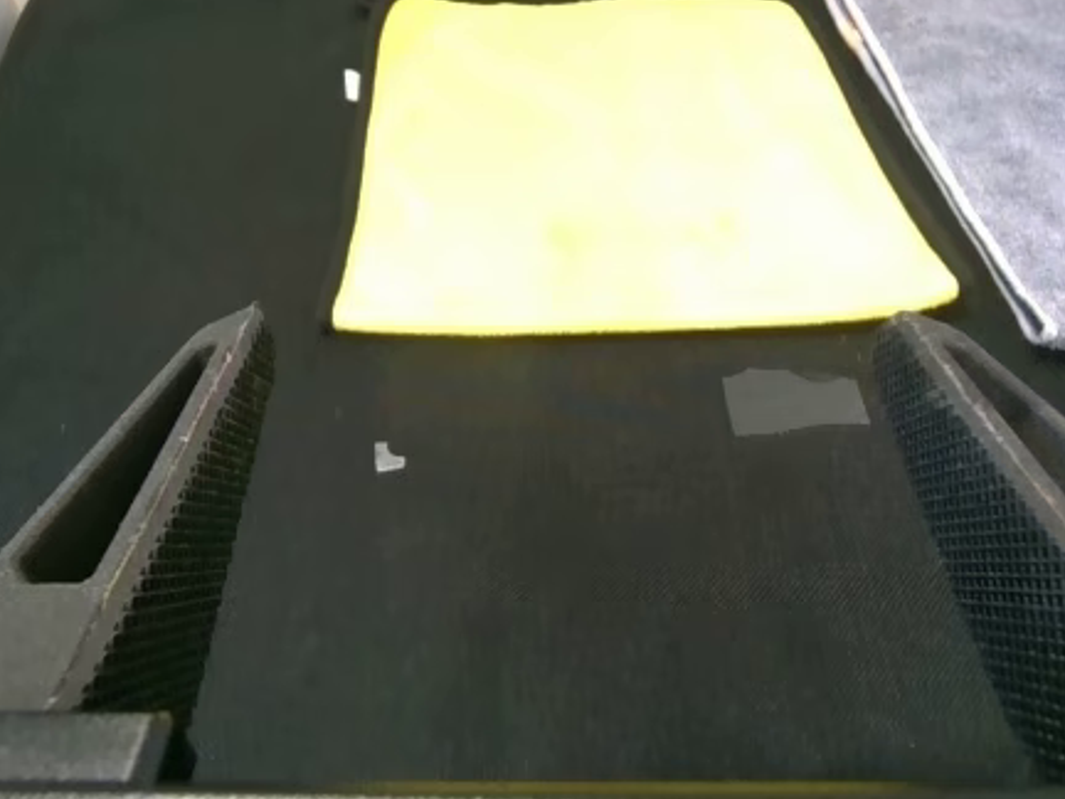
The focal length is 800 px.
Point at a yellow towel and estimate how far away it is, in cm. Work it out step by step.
Pixel: (624, 181)
Endpoints: (363, 165), (876, 165)
Size in the image = 876 - 363 = 513 px
Real size ≈ 28.1 cm
Distance from the camera = focal length × real size / size in the image = 800 × 28.1 / 513 = 43.8 cm
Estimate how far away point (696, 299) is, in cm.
37.5
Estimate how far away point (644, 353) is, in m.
0.359
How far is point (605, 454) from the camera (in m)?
0.327
